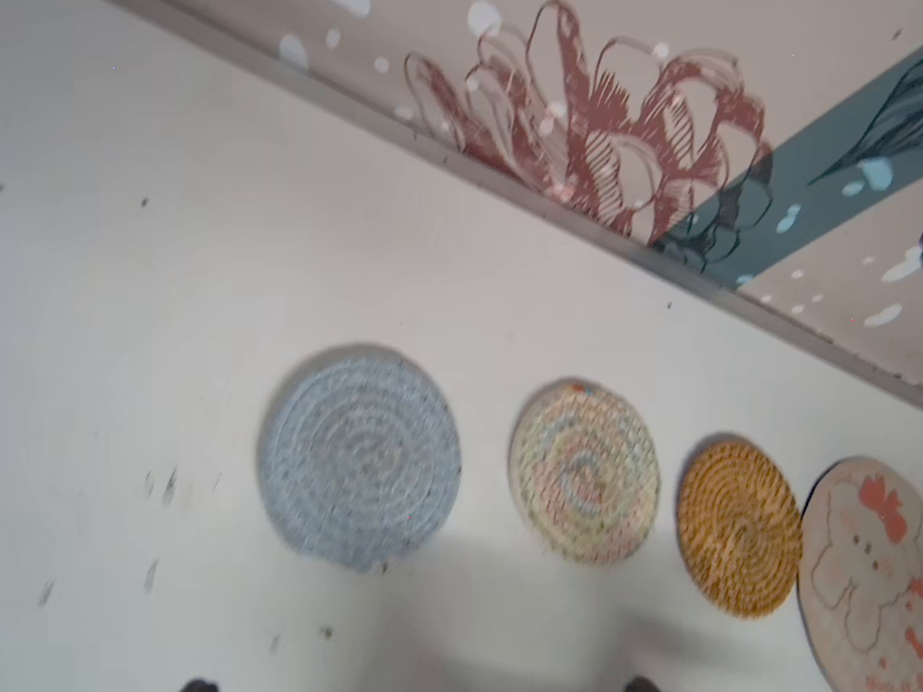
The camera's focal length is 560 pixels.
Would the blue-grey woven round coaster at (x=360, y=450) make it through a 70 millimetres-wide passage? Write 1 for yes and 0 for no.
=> 0
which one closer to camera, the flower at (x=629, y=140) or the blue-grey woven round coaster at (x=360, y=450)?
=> blue-grey woven round coaster
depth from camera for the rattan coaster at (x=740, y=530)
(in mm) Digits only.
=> 370
